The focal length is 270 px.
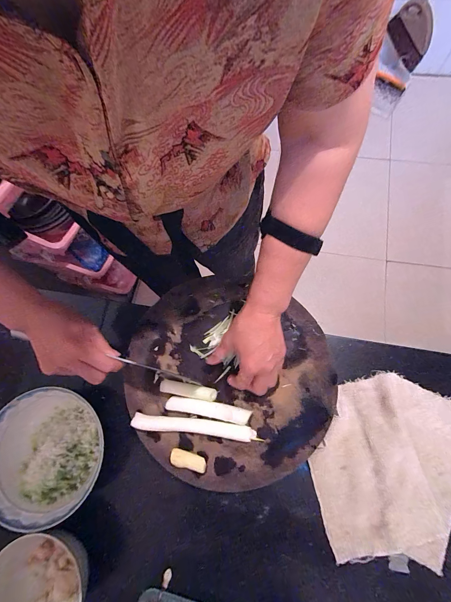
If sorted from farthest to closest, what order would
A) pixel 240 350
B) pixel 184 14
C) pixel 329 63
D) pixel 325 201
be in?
pixel 240 350, pixel 325 201, pixel 329 63, pixel 184 14

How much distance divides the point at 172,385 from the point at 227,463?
0.503 ft

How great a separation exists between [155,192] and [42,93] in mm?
94

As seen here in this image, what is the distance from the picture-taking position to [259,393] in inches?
15.72

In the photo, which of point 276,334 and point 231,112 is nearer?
point 231,112

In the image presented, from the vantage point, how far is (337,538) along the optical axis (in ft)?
1.340

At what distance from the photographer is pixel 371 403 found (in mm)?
454

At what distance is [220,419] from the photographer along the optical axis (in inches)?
16.96

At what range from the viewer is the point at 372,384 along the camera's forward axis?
18.32 inches

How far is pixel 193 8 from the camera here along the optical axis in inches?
5.95

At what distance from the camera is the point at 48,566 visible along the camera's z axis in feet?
1.397

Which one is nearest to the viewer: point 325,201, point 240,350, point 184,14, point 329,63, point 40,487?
point 184,14

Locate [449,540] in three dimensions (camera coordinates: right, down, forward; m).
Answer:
(0.338, 0.361, 0.395)

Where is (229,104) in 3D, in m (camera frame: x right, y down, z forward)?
(0.003, -0.149, 0.204)

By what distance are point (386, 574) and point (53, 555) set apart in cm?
52.4

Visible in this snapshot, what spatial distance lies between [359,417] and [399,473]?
0.313 feet

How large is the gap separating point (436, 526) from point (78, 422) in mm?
594

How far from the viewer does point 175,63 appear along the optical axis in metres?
0.172

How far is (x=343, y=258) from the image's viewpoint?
1.418 meters

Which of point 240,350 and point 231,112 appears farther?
point 240,350

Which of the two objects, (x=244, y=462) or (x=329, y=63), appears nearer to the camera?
(x=329, y=63)

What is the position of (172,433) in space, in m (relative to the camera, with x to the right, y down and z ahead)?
(-0.089, 0.223, 0.441)

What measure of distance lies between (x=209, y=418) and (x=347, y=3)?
47.7cm
